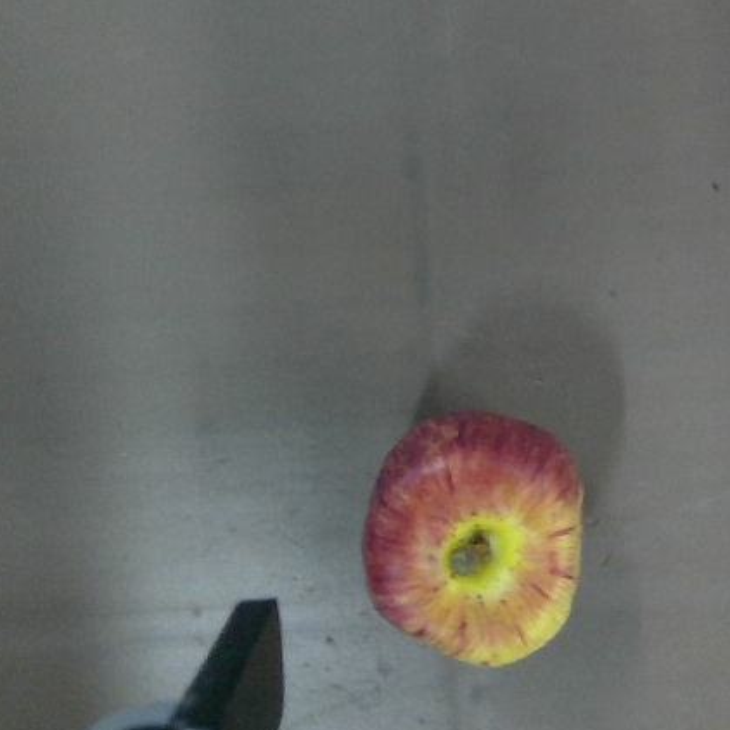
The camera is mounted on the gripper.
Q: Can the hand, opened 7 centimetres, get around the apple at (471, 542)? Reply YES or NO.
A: YES.
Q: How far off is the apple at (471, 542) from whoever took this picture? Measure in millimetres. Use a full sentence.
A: Relative to the camera, the apple at (471, 542) sits at a depth of 222 millimetres.
